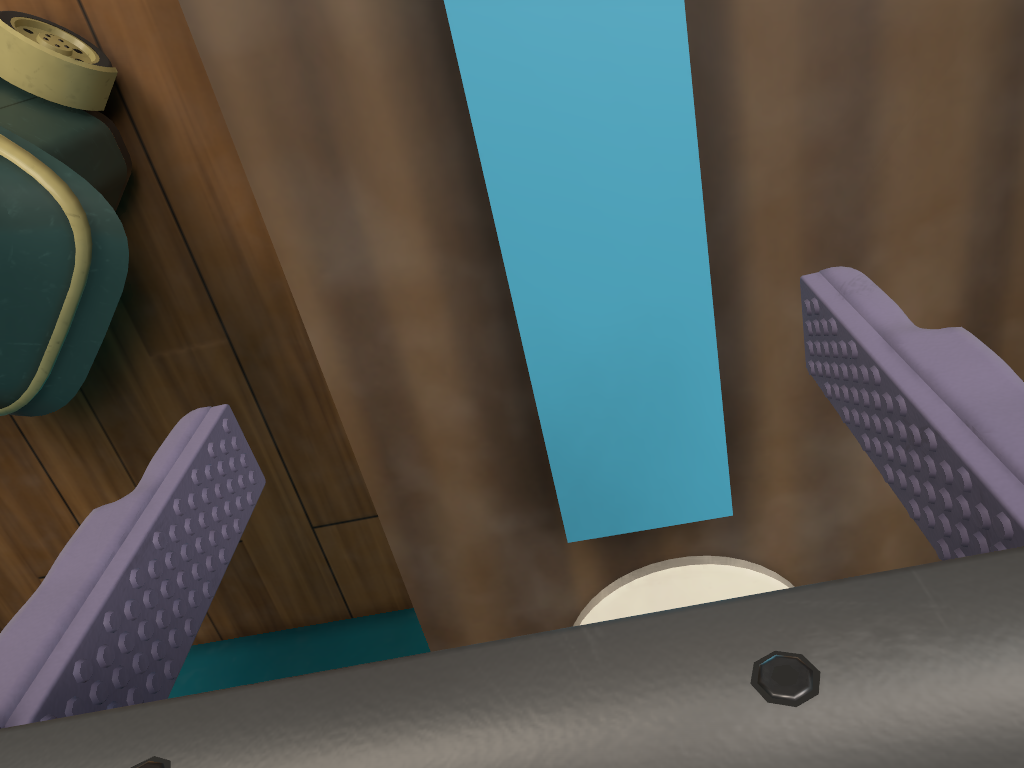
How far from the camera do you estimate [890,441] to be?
113 millimetres

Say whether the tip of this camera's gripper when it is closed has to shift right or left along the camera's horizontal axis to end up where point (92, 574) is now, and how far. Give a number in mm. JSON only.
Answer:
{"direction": "left", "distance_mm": 60}

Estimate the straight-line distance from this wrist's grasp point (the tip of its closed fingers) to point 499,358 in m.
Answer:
0.125

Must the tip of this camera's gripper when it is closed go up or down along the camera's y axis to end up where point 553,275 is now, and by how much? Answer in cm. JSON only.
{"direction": "up", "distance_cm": 3.3}

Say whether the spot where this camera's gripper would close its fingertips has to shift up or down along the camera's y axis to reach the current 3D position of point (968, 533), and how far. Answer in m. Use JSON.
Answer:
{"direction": "down", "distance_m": 0.018}

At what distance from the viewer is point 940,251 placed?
259mm

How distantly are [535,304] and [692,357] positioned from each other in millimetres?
54

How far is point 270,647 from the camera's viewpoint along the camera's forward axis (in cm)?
144.1

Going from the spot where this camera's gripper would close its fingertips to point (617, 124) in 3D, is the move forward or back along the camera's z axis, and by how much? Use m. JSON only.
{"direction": "forward", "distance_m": 0.062}

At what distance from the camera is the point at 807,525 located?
0.315m

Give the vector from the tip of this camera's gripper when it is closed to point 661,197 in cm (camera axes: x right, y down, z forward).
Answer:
(4.2, -5.4, 7.2)

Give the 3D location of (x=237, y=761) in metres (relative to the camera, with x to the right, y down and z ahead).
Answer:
(-0.022, 0.030, 0.062)

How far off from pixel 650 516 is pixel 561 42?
16.1 centimetres

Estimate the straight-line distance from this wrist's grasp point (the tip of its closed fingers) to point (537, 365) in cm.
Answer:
9.9

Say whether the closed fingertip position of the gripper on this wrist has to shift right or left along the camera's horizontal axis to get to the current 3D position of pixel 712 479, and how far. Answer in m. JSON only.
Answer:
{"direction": "right", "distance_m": 0.069}

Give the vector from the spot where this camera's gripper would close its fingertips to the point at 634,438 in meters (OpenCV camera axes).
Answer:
(0.041, 0.018, 0.112)

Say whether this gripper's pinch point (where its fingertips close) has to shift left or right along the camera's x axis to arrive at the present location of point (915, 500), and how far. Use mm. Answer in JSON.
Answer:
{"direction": "right", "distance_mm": 55}

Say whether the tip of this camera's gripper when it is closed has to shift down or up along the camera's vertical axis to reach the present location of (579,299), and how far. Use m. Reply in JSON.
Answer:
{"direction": "up", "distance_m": 0.026}

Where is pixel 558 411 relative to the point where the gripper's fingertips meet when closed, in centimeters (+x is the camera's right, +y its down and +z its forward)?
(1.5, 0.9, 10.6)

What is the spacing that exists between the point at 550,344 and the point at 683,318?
0.042m
